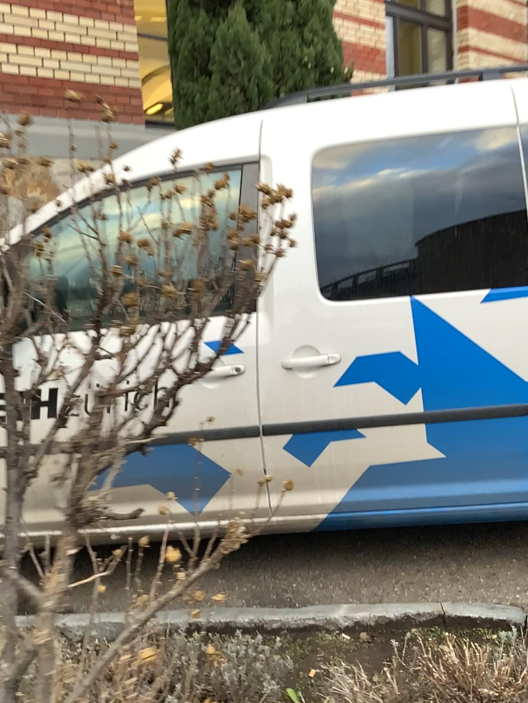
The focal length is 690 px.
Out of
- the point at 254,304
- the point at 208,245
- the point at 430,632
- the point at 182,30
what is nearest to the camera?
the point at 254,304

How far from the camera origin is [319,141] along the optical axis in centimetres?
233

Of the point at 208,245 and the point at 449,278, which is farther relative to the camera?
the point at 449,278

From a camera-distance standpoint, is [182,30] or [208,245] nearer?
[208,245]

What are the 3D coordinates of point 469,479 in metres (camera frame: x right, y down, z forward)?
(0.71, 0.44, 2.39)

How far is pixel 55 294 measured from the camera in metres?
1.27

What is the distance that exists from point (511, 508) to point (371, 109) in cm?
147

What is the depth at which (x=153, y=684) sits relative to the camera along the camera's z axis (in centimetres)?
157

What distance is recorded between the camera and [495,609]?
7.33 ft

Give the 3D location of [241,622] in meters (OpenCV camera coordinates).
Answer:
(-0.07, 0.80, 2.06)

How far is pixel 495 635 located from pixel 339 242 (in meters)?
1.31

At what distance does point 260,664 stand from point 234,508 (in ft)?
2.92

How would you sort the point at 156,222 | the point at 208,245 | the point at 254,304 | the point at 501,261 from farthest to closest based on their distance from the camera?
the point at 501,261 > the point at 156,222 > the point at 208,245 > the point at 254,304

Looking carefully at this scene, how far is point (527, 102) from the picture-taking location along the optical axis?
230 cm

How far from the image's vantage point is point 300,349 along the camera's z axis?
2.32m

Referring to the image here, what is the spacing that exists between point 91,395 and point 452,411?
138 centimetres

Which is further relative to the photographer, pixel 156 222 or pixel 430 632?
pixel 430 632

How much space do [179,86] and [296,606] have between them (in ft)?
11.6

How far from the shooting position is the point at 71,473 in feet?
3.97

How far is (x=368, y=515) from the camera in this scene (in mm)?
2413

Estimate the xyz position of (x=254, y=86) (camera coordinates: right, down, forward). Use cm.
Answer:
(-6, -167, 431)

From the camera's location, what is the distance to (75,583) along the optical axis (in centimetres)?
112

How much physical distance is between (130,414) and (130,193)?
433 mm
